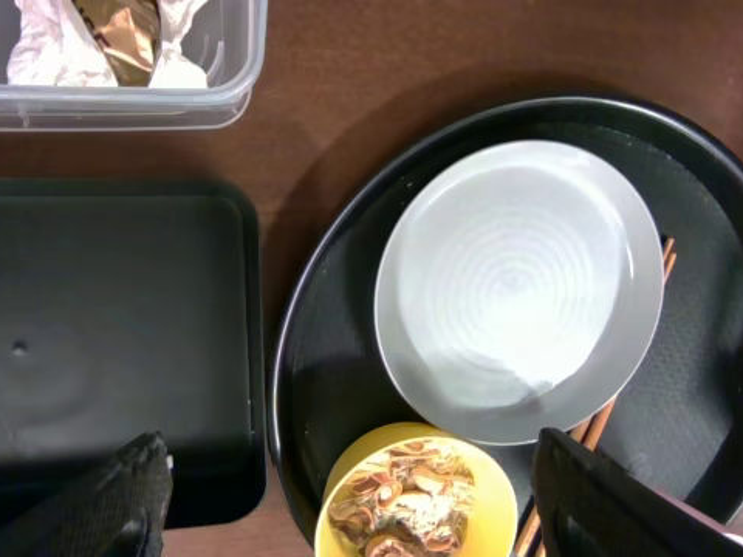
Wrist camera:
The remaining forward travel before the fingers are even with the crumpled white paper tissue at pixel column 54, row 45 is 0.20 m.
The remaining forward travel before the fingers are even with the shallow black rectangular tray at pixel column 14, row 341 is 0.16 m.
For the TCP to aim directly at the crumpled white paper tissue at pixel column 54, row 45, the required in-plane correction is 0.15 m to the left and 0.07 m up.
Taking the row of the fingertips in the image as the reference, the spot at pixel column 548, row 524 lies below it.
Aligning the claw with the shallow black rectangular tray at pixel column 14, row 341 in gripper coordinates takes 0.18 m to the left and 0.08 m down.
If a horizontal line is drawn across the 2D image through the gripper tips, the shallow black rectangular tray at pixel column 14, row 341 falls above it.
